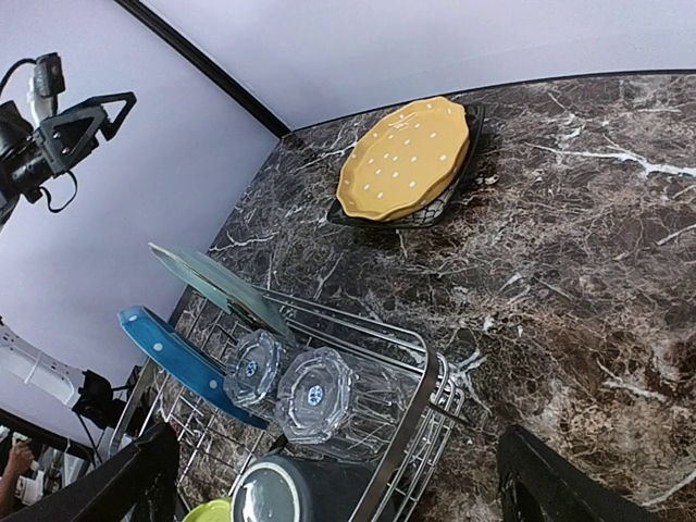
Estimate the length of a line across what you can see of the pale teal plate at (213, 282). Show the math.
Physical span ≈ 14.1 cm
Opposite edges: (168, 249), (292, 337)
Apparent span = √((292 - 168)² + (337 - 249)²) = 152 px
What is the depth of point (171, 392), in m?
0.61
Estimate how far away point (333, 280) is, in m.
0.47
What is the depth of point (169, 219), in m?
0.83
